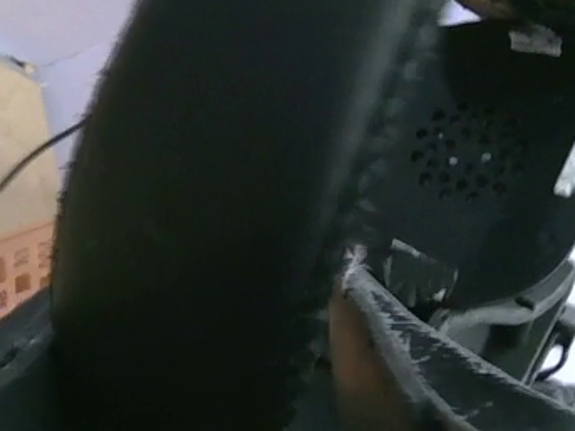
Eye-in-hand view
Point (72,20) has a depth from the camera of 819 mm.
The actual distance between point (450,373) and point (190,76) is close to 48 mm.
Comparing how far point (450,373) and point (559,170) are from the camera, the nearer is point (450,373).
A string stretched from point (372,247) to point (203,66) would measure 129 mm.
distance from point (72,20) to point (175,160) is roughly 801 mm
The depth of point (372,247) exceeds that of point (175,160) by 121 mm.
